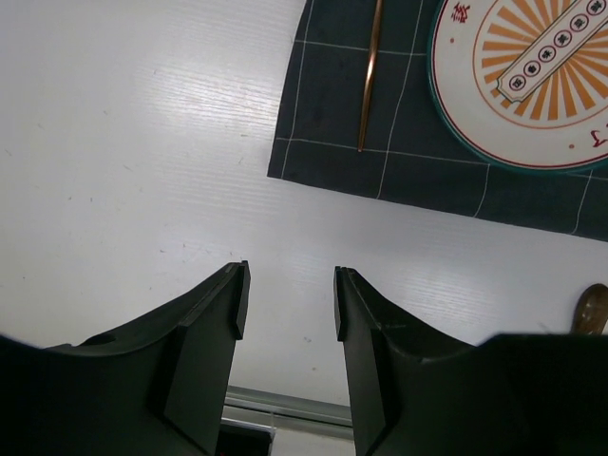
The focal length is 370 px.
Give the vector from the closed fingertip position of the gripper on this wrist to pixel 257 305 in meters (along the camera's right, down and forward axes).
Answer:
(-0.046, 0.066, 0.269)

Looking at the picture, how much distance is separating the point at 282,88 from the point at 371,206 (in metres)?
0.14

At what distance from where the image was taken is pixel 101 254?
1.344 feet

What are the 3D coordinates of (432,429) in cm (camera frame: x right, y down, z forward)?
(1.7, 2.7, 5.0)

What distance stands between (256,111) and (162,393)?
319 millimetres

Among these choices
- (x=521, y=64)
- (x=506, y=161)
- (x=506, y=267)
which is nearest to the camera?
(x=521, y=64)

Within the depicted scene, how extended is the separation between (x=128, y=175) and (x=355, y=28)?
10.30 inches

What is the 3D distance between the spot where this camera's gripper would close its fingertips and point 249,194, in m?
0.24

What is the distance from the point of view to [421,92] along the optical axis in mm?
338

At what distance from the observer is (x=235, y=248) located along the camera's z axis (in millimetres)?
399

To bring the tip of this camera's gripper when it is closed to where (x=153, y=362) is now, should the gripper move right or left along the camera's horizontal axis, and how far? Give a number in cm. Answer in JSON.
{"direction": "left", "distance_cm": 2.1}

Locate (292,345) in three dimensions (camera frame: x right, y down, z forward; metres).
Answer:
(-0.014, 0.131, 0.431)

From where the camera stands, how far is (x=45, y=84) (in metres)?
0.36

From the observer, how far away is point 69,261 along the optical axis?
41.5cm

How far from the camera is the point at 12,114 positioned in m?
0.37

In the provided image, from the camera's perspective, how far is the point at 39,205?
0.40 metres

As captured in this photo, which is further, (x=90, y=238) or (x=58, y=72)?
(x=90, y=238)

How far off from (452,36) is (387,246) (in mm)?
201

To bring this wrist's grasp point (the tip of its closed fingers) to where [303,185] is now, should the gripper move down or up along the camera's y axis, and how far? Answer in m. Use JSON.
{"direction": "up", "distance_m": 0.062}

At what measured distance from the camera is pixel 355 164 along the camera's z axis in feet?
1.19

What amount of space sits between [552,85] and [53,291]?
0.56m

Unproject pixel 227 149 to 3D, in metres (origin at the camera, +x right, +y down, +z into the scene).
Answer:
(-0.075, -0.081, 0.367)

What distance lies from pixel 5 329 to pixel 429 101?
546 millimetres

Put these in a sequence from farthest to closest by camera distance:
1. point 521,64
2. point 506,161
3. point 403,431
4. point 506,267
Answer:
point 506,267
point 506,161
point 521,64
point 403,431

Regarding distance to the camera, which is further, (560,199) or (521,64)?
(560,199)

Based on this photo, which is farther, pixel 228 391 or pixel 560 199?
pixel 228 391

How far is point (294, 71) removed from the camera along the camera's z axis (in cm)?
34.1
